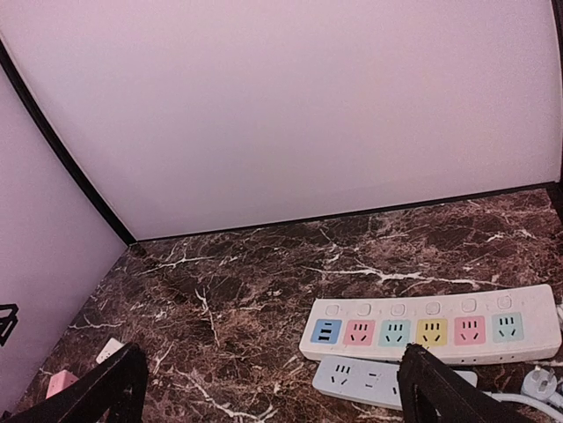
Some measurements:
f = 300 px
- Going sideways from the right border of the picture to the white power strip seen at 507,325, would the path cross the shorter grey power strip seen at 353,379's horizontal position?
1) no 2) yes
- 1) no
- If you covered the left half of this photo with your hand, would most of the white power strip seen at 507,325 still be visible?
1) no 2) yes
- 2) yes
